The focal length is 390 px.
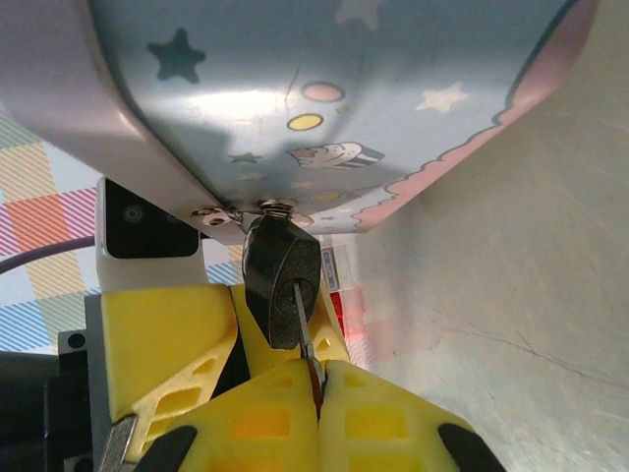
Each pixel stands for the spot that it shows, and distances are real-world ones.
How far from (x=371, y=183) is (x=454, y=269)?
8.0cm

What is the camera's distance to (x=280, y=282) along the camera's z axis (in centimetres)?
10.1

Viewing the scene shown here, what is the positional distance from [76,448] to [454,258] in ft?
0.504

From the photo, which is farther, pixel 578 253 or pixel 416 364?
pixel 416 364

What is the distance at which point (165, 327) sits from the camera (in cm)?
10.1

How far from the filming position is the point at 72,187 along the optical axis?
0.660 m

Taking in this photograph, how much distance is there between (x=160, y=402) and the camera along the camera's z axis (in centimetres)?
10.1

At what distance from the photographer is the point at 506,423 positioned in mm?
132

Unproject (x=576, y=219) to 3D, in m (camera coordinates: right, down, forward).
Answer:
(0.058, -0.004, 0.083)

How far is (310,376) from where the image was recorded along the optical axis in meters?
0.081

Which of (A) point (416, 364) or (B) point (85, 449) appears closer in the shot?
(B) point (85, 449)

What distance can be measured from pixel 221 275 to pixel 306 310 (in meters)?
0.622

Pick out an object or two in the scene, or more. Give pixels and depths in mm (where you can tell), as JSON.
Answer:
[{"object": "padlock", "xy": [278, 273], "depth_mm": 100}, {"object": "tin", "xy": [324, 88], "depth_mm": 48}, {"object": "key", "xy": [301, 321]}]

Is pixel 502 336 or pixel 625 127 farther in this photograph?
pixel 502 336

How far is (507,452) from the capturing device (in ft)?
0.444

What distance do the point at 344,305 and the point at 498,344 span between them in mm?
363

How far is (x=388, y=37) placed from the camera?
0.042 metres

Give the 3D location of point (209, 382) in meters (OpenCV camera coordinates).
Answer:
(-0.028, 0.040, 0.107)
